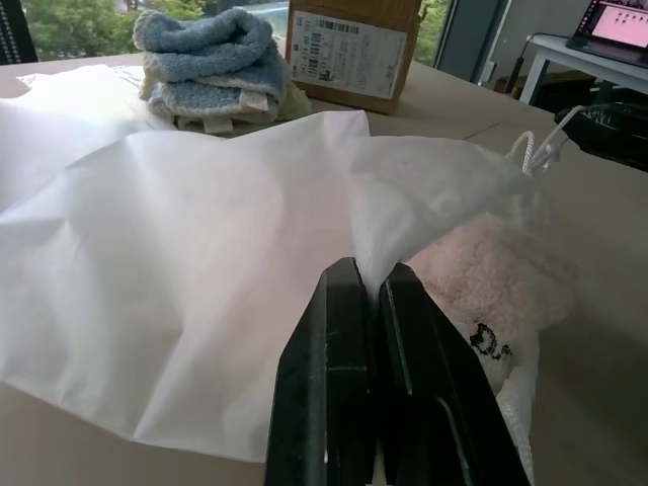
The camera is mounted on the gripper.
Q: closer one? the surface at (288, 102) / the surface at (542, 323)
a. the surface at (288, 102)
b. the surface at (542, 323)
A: b. the surface at (542, 323)
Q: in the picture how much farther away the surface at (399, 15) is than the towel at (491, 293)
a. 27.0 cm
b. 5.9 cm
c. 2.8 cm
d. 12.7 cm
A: a. 27.0 cm
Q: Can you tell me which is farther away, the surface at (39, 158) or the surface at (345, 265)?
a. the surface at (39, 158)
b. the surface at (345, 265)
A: a. the surface at (39, 158)
